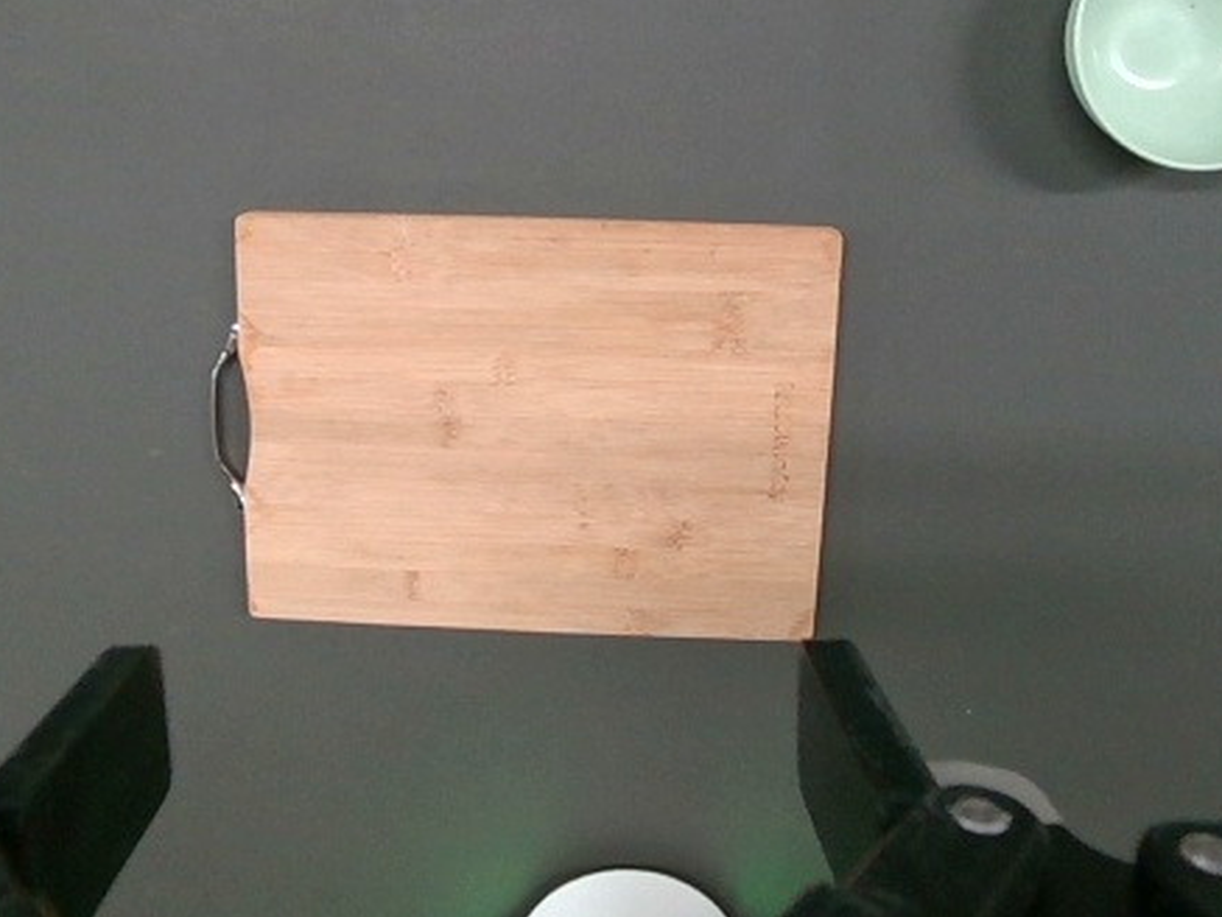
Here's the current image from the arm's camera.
Real-world size check: the green bowl located at (1212, 23) or the wooden cutting board located at (524, 423), which is smaller?
=> The green bowl.
To land on the wooden cutting board located at (524, 423), should the green bowl located at (1212, 23) move up or down on screen?
=> Down.
In the photo, does the green bowl located at (1212, 23) lie right or left of the wooden cutting board located at (524, 423)?
=> Right.
